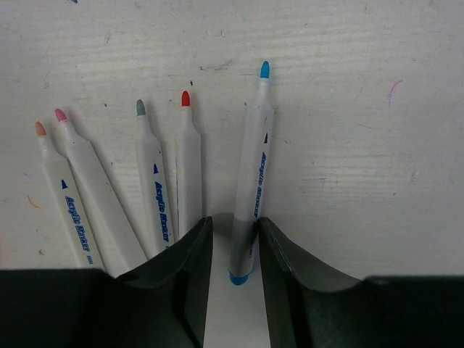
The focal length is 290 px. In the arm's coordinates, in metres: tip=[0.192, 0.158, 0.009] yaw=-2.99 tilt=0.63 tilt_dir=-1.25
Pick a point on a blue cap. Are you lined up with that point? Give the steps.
Blue cap: at (237, 280)
Spot straight below the gripper: (235, 212)
Gap right in the picture ≈ 0.001 m
Gap up in the picture ≈ -0.040 m
Picture right, in the arm's axes = (cos(yaw), sin(yaw)) = (cos(-2.99), sin(-2.99)) = (-0.989, -0.151)
Picture up, in the arm's axes = (-sin(yaw), cos(yaw)) = (0.151, -0.989)
Move = gap right × picture right + gap up × picture up = 0.001 × (-0.989, -0.151) + (-0.040) × (0.151, -0.989) = (-0.007, 0.039) m
New position = tip + move = (0.192, 0.158) + (-0.007, 0.039) = (0.185, 0.197) m
Length of the move = √((-0.007)² + 0.039²) = 0.040 m
Lined up (within 0.02 m)? 0.040 ≥ 0.02, so no
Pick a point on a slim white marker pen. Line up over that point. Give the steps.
Slim white marker pen: at (55, 167)
Spot straight below the gripper: (235, 212)
Gap right in the picture ≈ -0.092 m
Gap up in the picture ≈ 0.024 m
Picture right, in the arm's axes = (cos(yaw), sin(yaw)) = (cos(-2.99), sin(-2.99)) = (-0.989, -0.151)
Picture up, in the arm's axes = (-sin(yaw), cos(yaw)) = (0.151, -0.989)
Move = gap right × picture right + gap up × picture up = -0.092 × (-0.989, -0.151) + 0.024 × (0.151, -0.989) = (0.095, -0.010) m
New position = tip + move = (0.192, 0.158) + (0.095, -0.010) = (0.287, 0.148) m
Length of the move = √(0.095² + (-0.010)²) = 0.096 m
Lined up before moving (within 0.02 m)? 0.096 ≥ 0.02, so no
